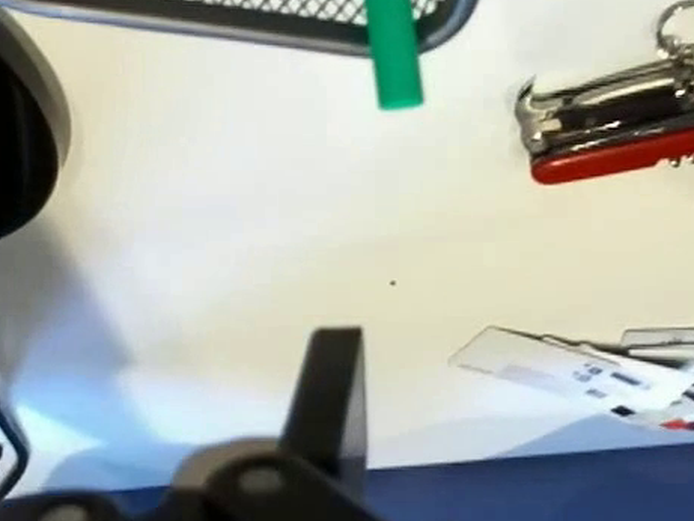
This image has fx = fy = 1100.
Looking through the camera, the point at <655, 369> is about 619 mm away.
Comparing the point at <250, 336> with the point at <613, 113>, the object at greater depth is the point at <250, 336>.
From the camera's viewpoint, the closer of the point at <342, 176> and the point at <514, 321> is the point at <342, 176>.
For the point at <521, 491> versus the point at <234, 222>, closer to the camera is the point at <234, 222>.
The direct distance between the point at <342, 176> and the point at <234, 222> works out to 61 mm.
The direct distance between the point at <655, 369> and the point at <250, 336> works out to 229 mm.
